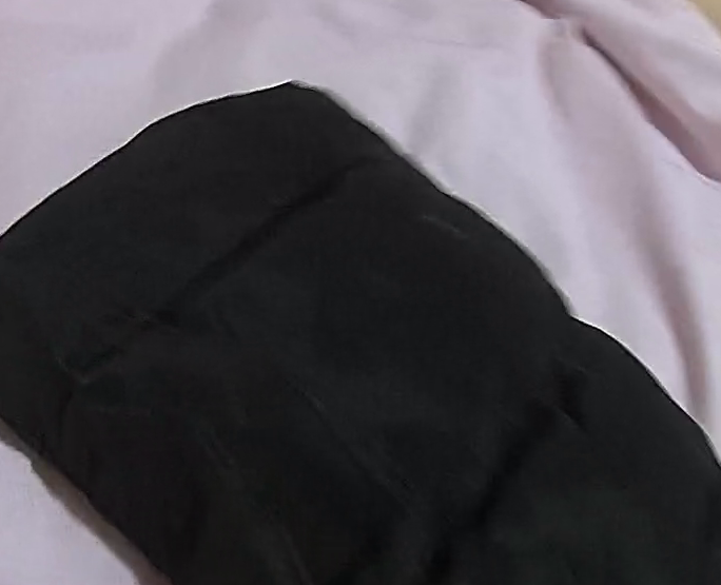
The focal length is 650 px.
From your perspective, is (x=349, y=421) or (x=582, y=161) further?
(x=582, y=161)

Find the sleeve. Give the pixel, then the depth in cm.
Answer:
(300, 370), 12.7 cm

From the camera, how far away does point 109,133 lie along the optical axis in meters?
0.170

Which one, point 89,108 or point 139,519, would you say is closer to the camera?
point 139,519

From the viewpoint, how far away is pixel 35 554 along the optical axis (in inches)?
4.02

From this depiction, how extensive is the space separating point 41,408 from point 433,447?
3.04 inches

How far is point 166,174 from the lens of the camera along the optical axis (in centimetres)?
15.3

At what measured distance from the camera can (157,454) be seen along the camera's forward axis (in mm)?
111

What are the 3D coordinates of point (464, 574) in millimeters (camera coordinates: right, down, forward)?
(20, 51, 111)

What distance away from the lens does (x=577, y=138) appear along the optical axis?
0.919 ft

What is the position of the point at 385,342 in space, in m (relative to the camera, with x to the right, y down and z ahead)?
(0.005, 0.010, 0.138)

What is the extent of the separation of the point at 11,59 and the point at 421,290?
141 millimetres

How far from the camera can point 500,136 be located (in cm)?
25.4

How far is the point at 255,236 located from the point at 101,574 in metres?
0.080

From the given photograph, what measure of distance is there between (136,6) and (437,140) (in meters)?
0.119

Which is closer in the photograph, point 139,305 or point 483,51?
point 139,305

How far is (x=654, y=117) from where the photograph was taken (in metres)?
0.352

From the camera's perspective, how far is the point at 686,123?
13.68 inches
